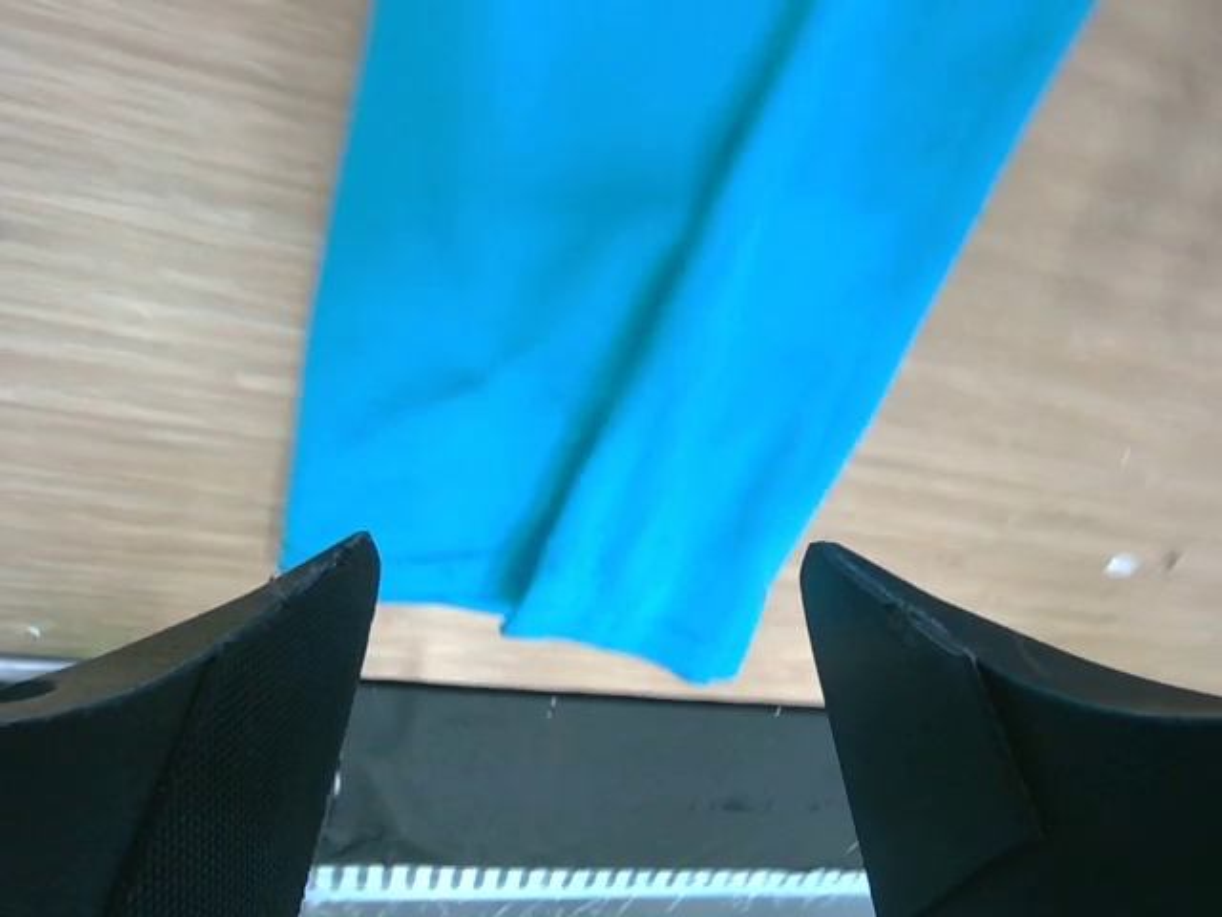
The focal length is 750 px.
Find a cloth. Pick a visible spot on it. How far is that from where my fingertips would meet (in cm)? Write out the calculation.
Where the fingertips would meet: at (596, 554), depth ≈ 14.9 cm
Cloth: at (642, 243), depth ≈ 24.5 cm
Ahead = object depth - fingertip depth = 24.5 - 14.9 = 9.6 cm
Right of the fingertips ≈ 1.3 cm
Down from the fingertips ≈ -9.0 cm
Total distance = sqrt(ahead^2 + right^2 + down^2) = sqrt(9.6^2 + 1.3^2 + (-9.0)^2) = 13.2 cm
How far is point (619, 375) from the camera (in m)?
0.263
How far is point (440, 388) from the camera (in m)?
0.253
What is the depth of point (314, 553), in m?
0.269
